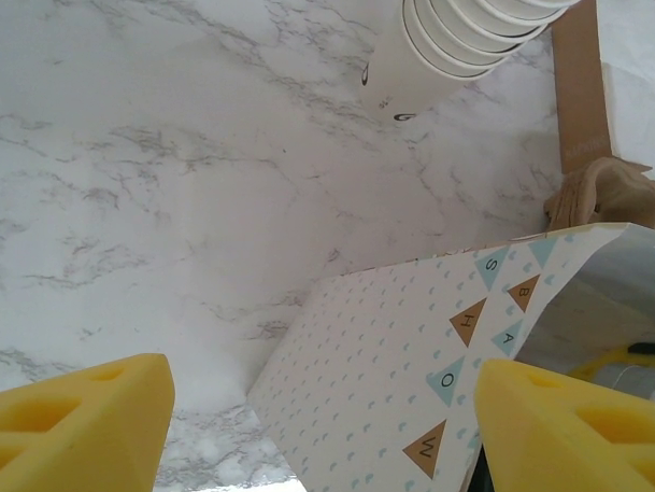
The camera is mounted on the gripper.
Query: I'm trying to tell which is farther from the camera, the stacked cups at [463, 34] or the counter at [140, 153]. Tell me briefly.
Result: The counter, by depth.
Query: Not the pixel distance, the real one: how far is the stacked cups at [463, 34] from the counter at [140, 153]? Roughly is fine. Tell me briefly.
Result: approx 0.25 m
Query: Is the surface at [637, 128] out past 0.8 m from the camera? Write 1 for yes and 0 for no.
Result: 0
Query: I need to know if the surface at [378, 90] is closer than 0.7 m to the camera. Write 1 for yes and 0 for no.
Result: 1
